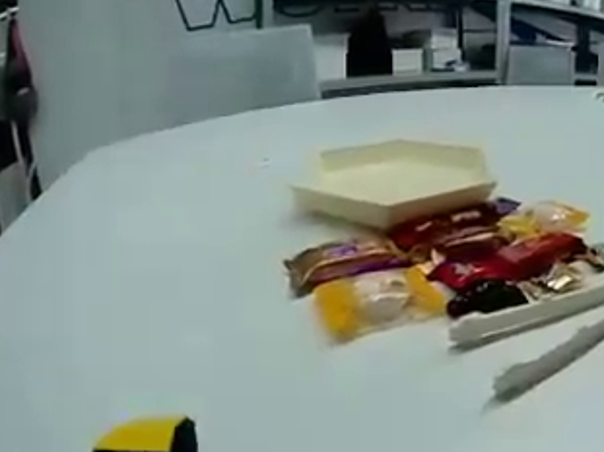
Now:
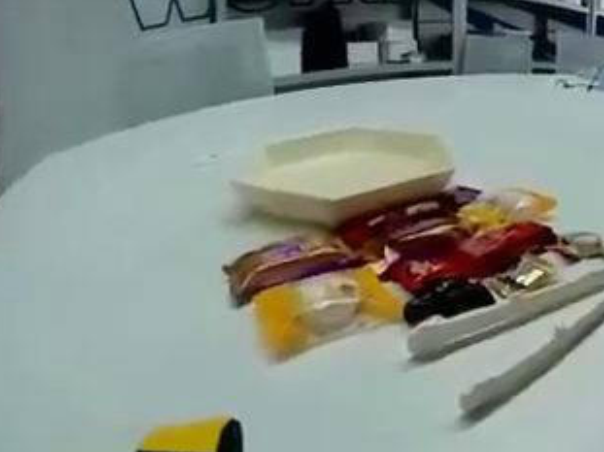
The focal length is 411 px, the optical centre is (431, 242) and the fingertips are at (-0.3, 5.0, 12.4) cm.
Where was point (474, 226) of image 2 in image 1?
[513, 234]
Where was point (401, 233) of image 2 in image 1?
[447, 238]
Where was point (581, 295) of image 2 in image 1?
out of view
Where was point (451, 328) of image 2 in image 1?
[488, 323]
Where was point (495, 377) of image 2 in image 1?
[523, 364]
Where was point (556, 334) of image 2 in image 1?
[579, 332]
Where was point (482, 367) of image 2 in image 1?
[513, 358]
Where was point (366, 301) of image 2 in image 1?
[414, 297]
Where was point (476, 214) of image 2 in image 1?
[515, 224]
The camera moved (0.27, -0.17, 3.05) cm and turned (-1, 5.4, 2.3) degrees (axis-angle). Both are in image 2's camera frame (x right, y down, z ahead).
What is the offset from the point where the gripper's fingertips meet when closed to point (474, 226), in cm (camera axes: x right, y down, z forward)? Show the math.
Match in image 1: (513, 234)
Lens distortion: small
Without the rotation = (513, 234) rotated by (1, -5.4, -2.3) degrees = (473, 225)
Disparity in x = 473 - 474 = -1 px, too small to triangulate
Estimated depth: about 30.0 cm
Right of the camera = (x - centre x) * depth / focal length = (474 - 431) * 30.0 / 411 = 3.1 cm
Down from the camera = (y - centre y) * depth / focal length = (226 - 242) * 30.0 / 411 = -1.2 cm
From the fingertips = (right, down, depth) - fingertips = (3.1, -1.2, 30.0) - (-0.3, 5.0, 12.4) = (3.4, -6.2, 17.6) cm
Between the fingers? no
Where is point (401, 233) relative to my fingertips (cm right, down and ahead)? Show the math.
Match in image 1: (447, 238)
Lens distortion: small
Without the rotation = (447, 238) rotated by (1, -5.4, -2.3) degrees = (408, 231)
Disparity in x = 408 - 401 = 7 px, too small to triangulate
Estimated depth: about 27.9 cm
Right of the camera = (x - centre x) * depth / focal length = (401 - 431) * 27.9 / 411 = -2.0 cm
Down from the camera = (y - centre y) * depth / focal length = (233 - 242) * 27.9 / 411 = -0.6 cm
From the fingertips = (right, down, depth) - fingertips = (-2.0, -0.6, 27.9) - (-0.3, 5.0, 12.4) = (-1.7, -5.6, 15.5) cm
Between the fingers? no
